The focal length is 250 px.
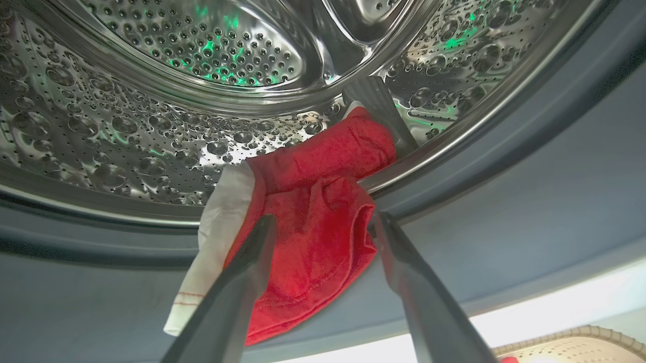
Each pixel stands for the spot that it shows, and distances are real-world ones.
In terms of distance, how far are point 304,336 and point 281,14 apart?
0.338m

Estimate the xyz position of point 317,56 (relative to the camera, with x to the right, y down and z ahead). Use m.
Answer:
(-0.008, -0.176, 0.358)

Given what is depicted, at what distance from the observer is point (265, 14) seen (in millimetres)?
305

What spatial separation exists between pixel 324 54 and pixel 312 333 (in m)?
0.343

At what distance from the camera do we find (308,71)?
0.373 meters

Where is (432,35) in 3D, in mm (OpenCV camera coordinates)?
(128, -171, 297)

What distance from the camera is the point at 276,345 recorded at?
0.444 ft

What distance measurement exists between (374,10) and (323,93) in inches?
4.84

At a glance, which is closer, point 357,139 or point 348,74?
point 357,139

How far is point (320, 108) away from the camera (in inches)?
14.83

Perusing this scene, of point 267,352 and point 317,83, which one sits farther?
point 317,83

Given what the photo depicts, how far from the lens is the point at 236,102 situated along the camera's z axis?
1.271 feet

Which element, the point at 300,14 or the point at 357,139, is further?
the point at 300,14

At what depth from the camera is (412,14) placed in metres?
0.318

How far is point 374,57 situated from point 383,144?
201 mm

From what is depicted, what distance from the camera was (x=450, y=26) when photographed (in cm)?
27.9

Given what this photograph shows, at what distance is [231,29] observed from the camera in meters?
0.319
